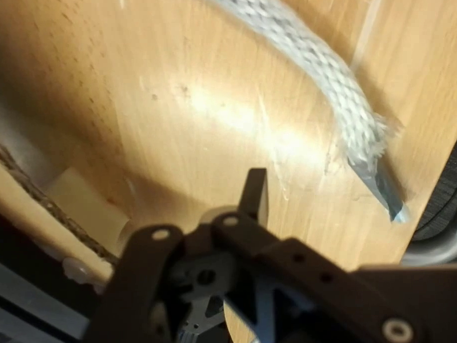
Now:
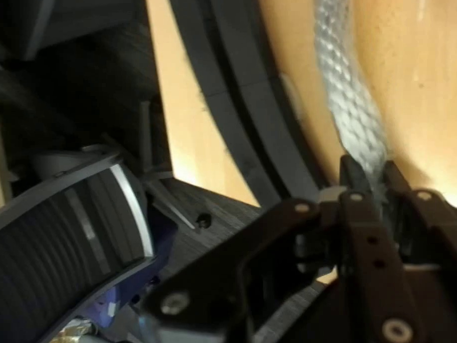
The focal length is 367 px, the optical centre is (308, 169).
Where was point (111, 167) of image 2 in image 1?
out of view
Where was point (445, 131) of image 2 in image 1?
[201, 149]
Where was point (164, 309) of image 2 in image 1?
on the gripper
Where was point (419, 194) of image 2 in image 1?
on the gripper
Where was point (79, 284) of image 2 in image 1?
out of view
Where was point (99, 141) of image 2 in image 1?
out of view
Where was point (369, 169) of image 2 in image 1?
moved
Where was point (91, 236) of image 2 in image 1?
out of view
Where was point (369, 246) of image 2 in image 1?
on the gripper
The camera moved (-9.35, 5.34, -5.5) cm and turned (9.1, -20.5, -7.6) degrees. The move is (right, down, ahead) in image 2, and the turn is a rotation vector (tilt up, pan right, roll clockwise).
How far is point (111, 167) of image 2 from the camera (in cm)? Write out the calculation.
Same point in image 1: out of view, so can't triangulate
Estimated depth ≈ 129.4 cm
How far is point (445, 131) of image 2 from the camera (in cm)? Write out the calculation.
Same point in image 1: (201, 149)
Lens distortion: small
Without the rotation = (201, 149) rotated by (-9.1, 20.5, 7.6) degrees = (335, 203)
Shift in x = 335 - 445 = -110 px
Pixels from centre = 335 - 308 = 27 px
Depth = (focal length × move right - pixels from centre × move ahead) / shift = (367 × (-9.35) - 27 × (-5.5)) / (-110) = (-3431.45 - (-148.5)) / (-110) = -3282.95 / (-110) = 29.8 cm
